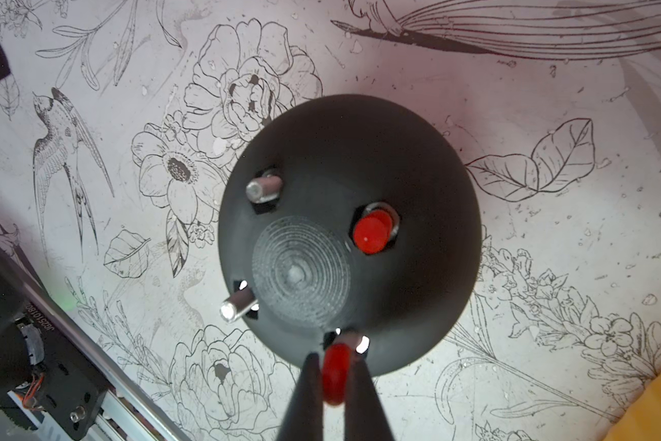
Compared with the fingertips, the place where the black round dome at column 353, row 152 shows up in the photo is higher.
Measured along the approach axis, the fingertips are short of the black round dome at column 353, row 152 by 2 in.
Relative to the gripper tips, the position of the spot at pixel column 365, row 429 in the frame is lower.
